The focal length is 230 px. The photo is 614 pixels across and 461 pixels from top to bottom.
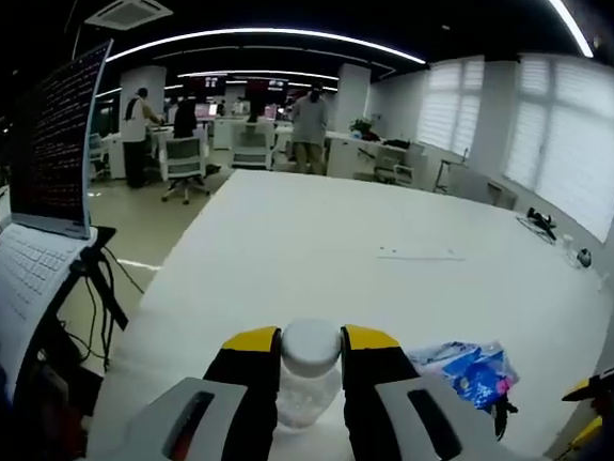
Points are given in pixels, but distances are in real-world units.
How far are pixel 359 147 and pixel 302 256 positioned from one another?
303.0cm

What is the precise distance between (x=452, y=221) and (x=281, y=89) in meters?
2.977

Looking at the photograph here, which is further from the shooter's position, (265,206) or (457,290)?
(265,206)

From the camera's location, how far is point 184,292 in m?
0.345

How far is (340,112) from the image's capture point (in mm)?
5103

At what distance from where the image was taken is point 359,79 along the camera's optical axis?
15.419 ft

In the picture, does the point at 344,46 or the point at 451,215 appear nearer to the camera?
the point at 451,215

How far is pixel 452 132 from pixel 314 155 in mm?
2299

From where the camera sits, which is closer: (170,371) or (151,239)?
(170,371)

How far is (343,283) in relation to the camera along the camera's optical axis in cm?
41.8

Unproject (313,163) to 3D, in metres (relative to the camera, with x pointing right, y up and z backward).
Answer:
(0.085, 0.905, -2.973)

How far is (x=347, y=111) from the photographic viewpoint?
16.691 feet

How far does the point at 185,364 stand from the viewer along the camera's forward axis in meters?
0.233

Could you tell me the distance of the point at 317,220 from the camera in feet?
2.071

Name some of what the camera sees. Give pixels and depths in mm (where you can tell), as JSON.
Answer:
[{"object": "open laptop", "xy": [42, 186]}, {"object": "clear plastic bottle", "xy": [310, 373]}, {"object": "white table", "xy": [314, 251], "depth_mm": 499}, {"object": "blue packet", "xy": [466, 365], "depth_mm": 215}]

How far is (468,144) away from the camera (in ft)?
8.315

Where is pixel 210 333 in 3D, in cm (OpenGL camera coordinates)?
(-14.1, -15.0, -28.8)

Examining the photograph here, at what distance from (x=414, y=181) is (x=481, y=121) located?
4.659 ft
